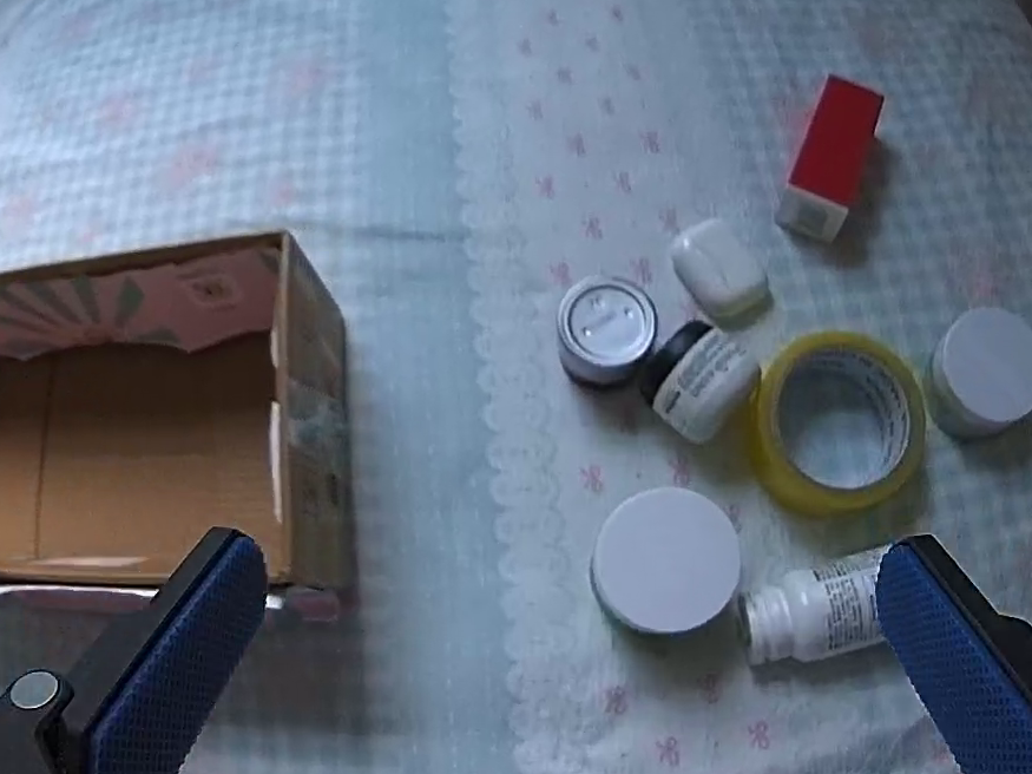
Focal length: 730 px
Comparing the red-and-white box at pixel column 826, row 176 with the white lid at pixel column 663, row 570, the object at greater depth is the red-and-white box.
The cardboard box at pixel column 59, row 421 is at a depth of 39.2 centimetres.
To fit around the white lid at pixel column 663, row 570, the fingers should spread 6.9 centimetres.
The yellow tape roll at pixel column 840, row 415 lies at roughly 40.0 centimetres from the camera.
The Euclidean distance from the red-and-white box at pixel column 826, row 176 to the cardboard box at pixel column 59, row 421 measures 52.0 centimetres.
